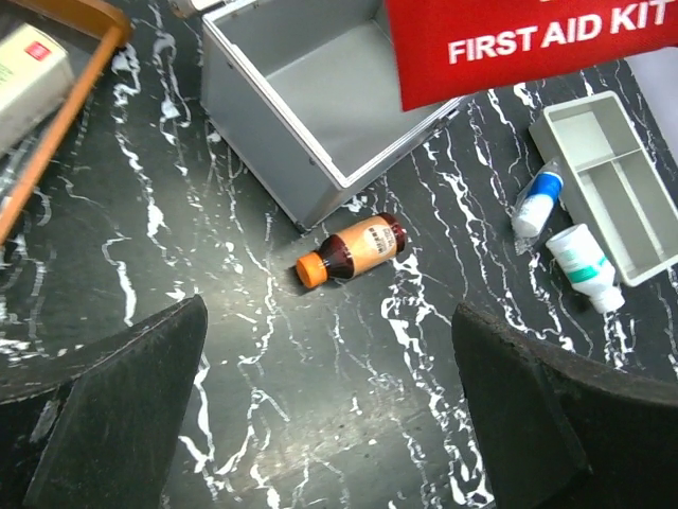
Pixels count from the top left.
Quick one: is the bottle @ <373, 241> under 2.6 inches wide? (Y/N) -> Y.
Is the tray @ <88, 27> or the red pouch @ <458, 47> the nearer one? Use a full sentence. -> Comparing how far the tray @ <88, 27> and the red pouch @ <458, 47> are from the camera, the nearer is the red pouch.
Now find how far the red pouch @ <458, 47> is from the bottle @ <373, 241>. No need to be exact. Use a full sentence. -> The vector from the bottle @ <373, 241> to the red pouch @ <458, 47> has a length of 7 inches.
